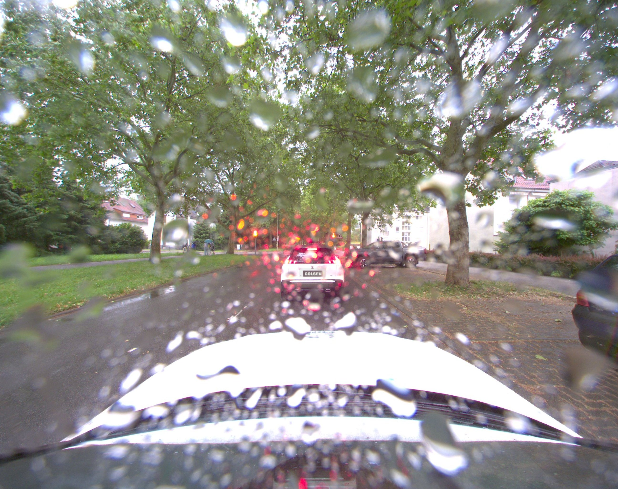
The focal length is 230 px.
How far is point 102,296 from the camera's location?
20.8 feet

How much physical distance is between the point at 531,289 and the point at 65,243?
35.4 metres

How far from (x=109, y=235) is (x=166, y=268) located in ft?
77.1

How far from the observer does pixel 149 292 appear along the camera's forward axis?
7945mm

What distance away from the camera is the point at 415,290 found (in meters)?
7.16

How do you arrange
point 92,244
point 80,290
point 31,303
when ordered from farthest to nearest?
point 92,244
point 80,290
point 31,303

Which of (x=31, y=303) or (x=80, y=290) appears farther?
(x=80, y=290)

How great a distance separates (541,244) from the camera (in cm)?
1338

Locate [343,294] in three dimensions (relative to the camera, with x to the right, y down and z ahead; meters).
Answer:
(0.80, 1.33, 6.08)

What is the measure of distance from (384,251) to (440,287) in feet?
25.8

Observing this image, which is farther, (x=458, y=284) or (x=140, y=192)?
(x=140, y=192)

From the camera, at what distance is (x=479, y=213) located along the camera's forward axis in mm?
23555

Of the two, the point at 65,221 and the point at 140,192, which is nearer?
the point at 140,192

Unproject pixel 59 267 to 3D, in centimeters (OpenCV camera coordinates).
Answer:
(-1314, 125, 1197)

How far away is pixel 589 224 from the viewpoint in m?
11.6

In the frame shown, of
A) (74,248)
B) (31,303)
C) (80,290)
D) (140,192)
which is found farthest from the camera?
(74,248)

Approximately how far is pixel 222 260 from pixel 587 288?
65.8ft

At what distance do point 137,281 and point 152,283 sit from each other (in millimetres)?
583

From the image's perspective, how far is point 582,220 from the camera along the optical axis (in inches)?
465

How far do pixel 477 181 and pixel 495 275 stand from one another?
4374 millimetres

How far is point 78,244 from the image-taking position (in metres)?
23.8

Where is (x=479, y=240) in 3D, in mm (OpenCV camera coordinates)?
(16896, -224, 23484)

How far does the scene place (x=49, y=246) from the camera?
21909 millimetres
